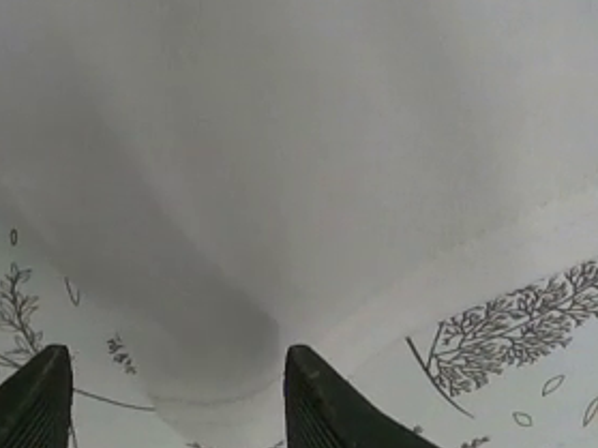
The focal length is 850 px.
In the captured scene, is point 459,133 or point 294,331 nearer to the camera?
point 459,133

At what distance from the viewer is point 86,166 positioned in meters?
0.146

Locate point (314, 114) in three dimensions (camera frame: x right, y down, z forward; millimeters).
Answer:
(2, -19, 147)

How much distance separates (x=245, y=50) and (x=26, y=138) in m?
0.040

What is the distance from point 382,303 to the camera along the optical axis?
0.176 meters

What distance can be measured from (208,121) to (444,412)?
9.7 centimetres

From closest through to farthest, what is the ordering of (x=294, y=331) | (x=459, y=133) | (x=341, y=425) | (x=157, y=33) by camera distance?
1. (x=341, y=425)
2. (x=157, y=33)
3. (x=459, y=133)
4. (x=294, y=331)

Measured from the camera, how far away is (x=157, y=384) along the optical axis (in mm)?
182

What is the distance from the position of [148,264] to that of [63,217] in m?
0.020

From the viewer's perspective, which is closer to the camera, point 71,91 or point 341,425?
point 341,425

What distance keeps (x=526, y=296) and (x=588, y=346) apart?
24 millimetres

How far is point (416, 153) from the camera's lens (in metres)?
0.156

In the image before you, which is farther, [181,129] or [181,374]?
[181,374]

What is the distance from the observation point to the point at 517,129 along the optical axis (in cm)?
15.6

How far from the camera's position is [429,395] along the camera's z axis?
7.74 inches

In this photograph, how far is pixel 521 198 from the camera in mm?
166

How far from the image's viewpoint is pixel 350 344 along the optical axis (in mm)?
183

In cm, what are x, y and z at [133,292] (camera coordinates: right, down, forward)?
(-3.3, 1.4, 16.5)

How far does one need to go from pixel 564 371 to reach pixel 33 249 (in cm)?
12.1

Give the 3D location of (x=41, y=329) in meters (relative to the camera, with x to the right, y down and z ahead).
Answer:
(-0.053, 0.022, 0.167)

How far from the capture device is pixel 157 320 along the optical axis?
0.170m

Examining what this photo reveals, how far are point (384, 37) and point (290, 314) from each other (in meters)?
0.062

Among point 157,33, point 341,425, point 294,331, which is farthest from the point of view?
point 294,331
